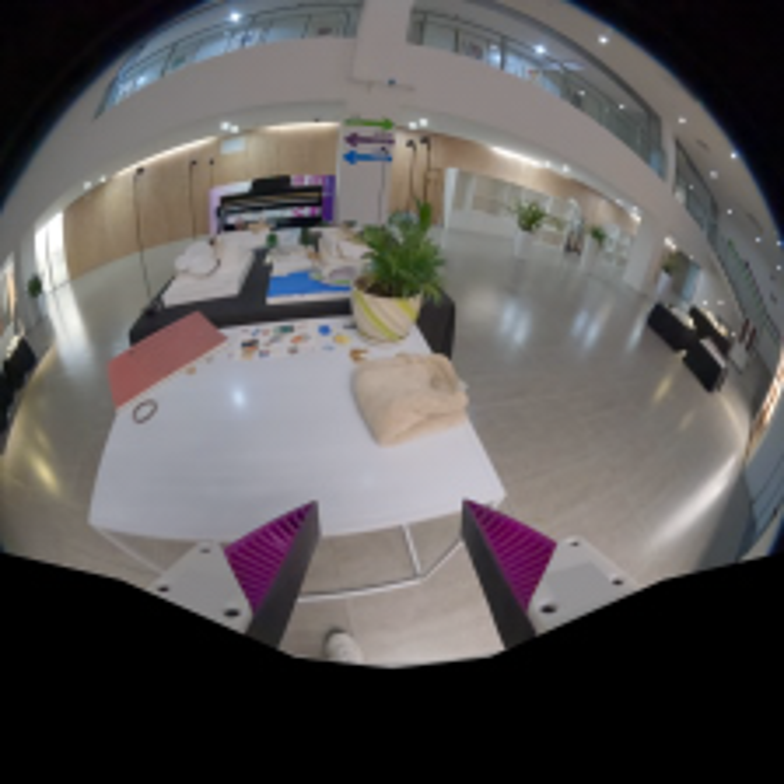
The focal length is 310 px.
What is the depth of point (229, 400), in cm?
58.6
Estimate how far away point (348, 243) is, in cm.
126.1
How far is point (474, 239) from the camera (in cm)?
513.0
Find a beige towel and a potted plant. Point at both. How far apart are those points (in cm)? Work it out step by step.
Beige towel: at (400, 397), depth ≈ 56.3 cm
Potted plant: at (400, 274), depth ≈ 61.5 cm
Offset in the image plane ≈ 25.7 cm
Depth offset = 61.5 − 56.3 = 5.2 cm
Straight-line distance = √(offset in the image plane² + depth offset²) = √(25.7² + 5.2²) = 26.2 cm
